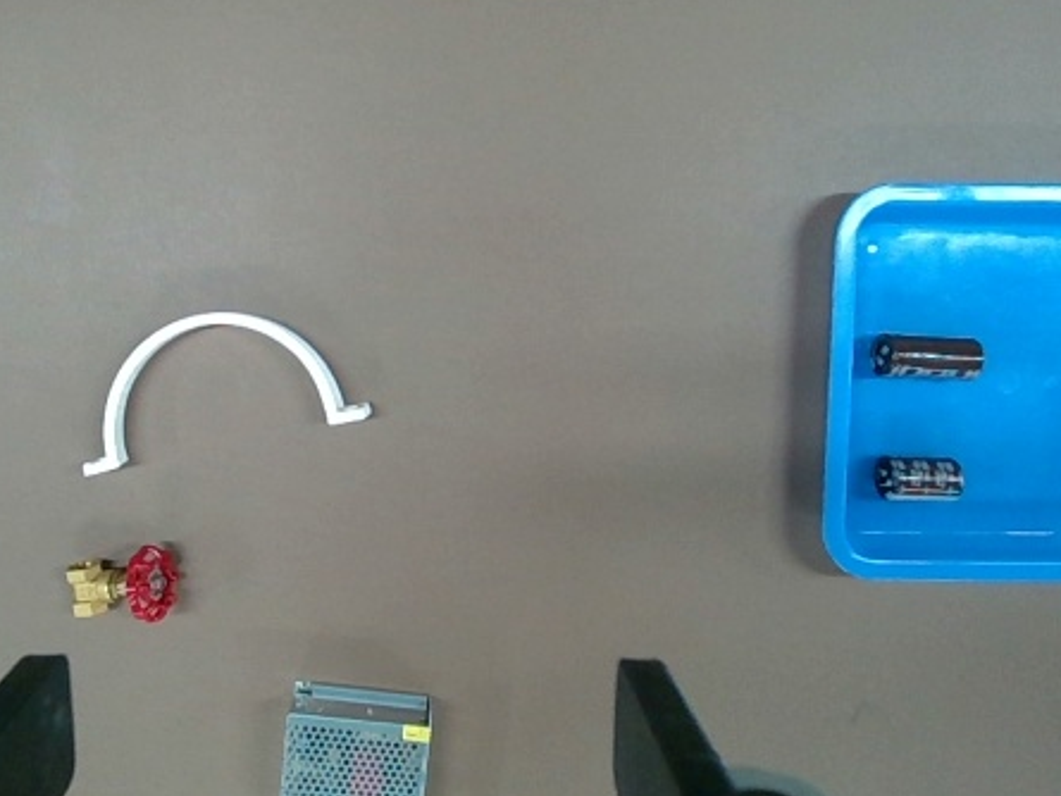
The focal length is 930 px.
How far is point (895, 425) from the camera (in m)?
0.637
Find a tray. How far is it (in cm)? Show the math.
Pixel: (1043, 272)
Opposite edges: (989, 187), (989, 577)
Span in the image = 577 - 187 = 390 px
Physical span: about 25.8 cm
Distance from the camera = focal length * physical span / span in the image = 930 * 25.8 / 390 = 61.5 cm
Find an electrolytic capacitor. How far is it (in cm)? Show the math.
Pixel: (900, 356)
Opposite edges: (873, 356), (983, 356)
Span in the image = 983 - 873 = 110 px
Physical span: about 6.8 cm
Distance from the camera = focal length * physical span / span in the image = 930 * 6.8 / 110 = 57.5 cm
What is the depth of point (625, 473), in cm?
64.4
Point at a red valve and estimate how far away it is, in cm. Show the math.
Pixel: (151, 566)
Opposite edges: (153, 546), (153, 620)
Span in the image = 620 - 546 = 74 px
Physical span: about 4.9 cm
Distance from the camera = focal length * physical span / span in the image = 930 * 4.9 / 74 = 61.6 cm
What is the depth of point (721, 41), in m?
0.621
